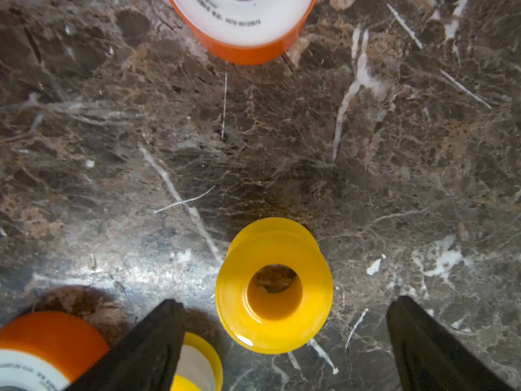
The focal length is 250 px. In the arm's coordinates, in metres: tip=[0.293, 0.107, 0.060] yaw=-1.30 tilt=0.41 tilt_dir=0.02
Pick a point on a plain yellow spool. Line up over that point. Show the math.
Plain yellow spool: pixel (274, 286)
Spot straight below the gripper: (278, 256)
Gap right in the picture ~ -0.003 m
Gap up in the picture ~ -0.017 m
Picture right, in the arm's axes = (cos(yaw), sin(yaw)) = (cos(-1.30), sin(-1.30)) = (0.267, -0.964)
Picture up, in the arm's axes = (-sin(yaw), cos(yaw)) = (0.964, 0.267)
Move = gap right * picture right + gap up * picture up = -0.003 * (0.267, -0.964) + (-0.017) * (0.964, 0.267) = (-0.017, -0.002) m
Goal = tip + move = (0.293, 0.107) + (-0.017, -0.002) = (0.276, 0.105) m
Distance to move = sqrt((-0.017)**2 + (-0.002)**2) = 0.017 m
Lined up already (within 0.02 m)? 0.017 < 0.02, so yes
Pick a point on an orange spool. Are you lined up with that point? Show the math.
Orange spool: pixel (240, 2)
Spot straight below the gripper: (278, 256)
Gap right in the picture ~ -0.019 m
Gap up in the picture ~ 0.118 m
Picture right, in the arm's axes = (cos(yaw), sin(yaw)) = (cos(-1.30), sin(-1.30)) = (0.267, -0.964)
Picture up, in the arm's axes = (-sin(yaw), cos(yaw)) = (0.964, 0.267)
Move = gap right * picture right + gap up * picture up = -0.019 * (0.267, -0.964) + 0.118 * (0.964, 0.267) = (0.109, 0.050) m
Goal = tip + move = (0.293, 0.107) + (0.109, 0.050) = (0.402, 0.157) m
Distance to move = sqrt(0.109**2 + 0.050**2) = 0.120 m
Lined up (within 0.02 m)? 0.120 >= 0.02, so no
